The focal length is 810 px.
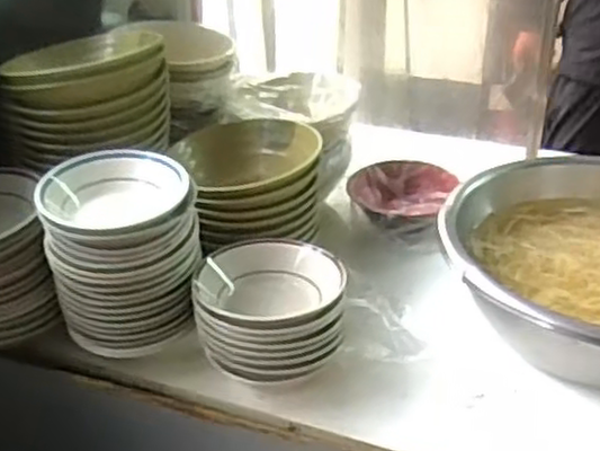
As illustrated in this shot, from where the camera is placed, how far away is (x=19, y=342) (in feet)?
3.124

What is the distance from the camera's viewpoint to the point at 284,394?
92.1cm

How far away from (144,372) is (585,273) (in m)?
0.545

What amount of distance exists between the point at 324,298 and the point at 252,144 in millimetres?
263

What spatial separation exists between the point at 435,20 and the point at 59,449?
6.473ft

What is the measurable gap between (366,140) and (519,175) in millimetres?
295

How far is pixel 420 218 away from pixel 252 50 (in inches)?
26.33

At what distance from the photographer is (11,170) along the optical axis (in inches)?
38.29

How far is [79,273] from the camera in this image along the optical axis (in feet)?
2.860

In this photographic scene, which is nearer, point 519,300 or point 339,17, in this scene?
point 519,300

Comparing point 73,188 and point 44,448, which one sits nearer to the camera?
point 73,188

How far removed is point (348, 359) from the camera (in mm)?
934

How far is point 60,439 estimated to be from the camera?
1.206 m

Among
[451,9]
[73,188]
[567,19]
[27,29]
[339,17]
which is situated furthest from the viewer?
[451,9]

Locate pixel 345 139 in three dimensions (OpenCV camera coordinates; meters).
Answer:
(0.066, -0.128, 1.199)

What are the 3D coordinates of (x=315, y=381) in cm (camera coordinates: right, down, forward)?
(1.7, 17.7, 92.6)

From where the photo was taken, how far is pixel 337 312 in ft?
2.893

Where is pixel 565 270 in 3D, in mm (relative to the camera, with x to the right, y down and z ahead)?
(323, 54, 1001)

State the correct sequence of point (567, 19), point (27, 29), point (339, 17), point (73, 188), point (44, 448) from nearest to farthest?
point (73, 188) < point (27, 29) < point (44, 448) < point (567, 19) < point (339, 17)

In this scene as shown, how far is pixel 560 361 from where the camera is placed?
88.9 centimetres

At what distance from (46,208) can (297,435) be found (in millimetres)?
358

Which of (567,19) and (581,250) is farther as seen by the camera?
(567,19)

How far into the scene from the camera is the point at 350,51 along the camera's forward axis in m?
2.528
